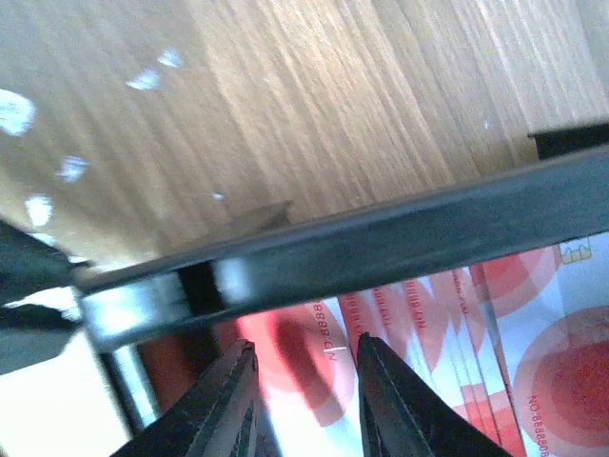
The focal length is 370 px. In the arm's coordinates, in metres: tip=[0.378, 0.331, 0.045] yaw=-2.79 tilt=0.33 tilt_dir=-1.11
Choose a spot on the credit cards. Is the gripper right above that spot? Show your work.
Credit cards: at (534, 362)
Spot straight below the gripper: (310, 327)
Offset right in the picture ≈ 0.069 m
Offset up in the picture ≈ -0.012 m
Picture right, in the arm's axes = (cos(yaw), sin(yaw)) = (cos(-2.79), sin(-2.79)) = (-0.939, -0.344)
Picture up, in the arm's axes = (-sin(yaw), cos(yaw)) = (0.344, -0.939)
Move = offset right × picture right + offset up × picture up = 0.069 × (-0.939, -0.344) + (-0.012) × (0.344, -0.939) = (-0.069, -0.012) m
Goal = tip + move = (0.378, 0.331) + (-0.069, -0.012) = (0.309, 0.319) m
Length of the move = √((-0.069)² + (-0.012)²) = 0.070 m
Lined up (within 0.02 m)? 0.070 ≥ 0.02, so no
